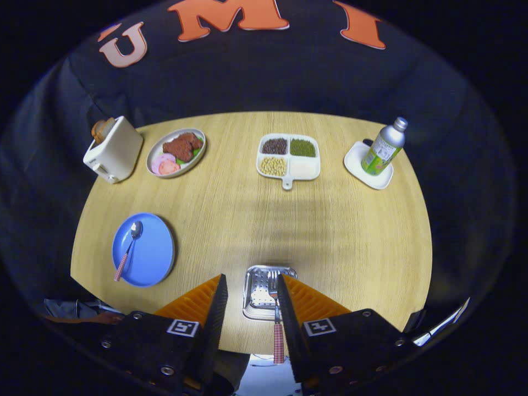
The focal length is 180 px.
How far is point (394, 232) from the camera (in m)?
0.298
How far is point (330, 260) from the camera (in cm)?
30.7
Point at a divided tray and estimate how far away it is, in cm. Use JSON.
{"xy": [288, 156], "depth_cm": 41.5}
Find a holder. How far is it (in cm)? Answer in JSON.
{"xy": [265, 291], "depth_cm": 28.6}
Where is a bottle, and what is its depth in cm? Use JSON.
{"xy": [383, 147], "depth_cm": 27.6}
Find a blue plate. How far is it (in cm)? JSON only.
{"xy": [149, 258], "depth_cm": 35.6}
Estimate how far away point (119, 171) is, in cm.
44.8
